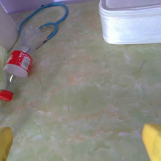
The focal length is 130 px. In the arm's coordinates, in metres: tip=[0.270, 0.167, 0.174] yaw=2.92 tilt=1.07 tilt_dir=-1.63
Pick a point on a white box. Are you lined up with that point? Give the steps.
White box: at (140, 25)
Going straight down, the gripper lands at: (104, 154)
Offset right in the picture ≈ 0.117 m
Offset up in the picture ≈ 0.227 m
Picture right, in the arm's axes = (cos(yaw), sin(yaw)) = (cos(2.92), sin(2.92)) = (-0.976, 0.220)
Picture up, in the arm's axes = (-sin(yaw), cos(yaw)) = (-0.220, -0.976)
Move = offset right * picture right + offset up * picture up = 0.117 * (-0.976, 0.220) + 0.227 * (-0.220, -0.976) = (-0.164, -0.196) m
Goal = tip + move = (0.270, 0.167) + (-0.164, -0.196) = (0.106, -0.029) m
Distance to move = sqrt((-0.164)^2 + (-0.196)^2) = 0.256 m
Lined up (within 0.02 m)? 0.256 >= 0.02, so no
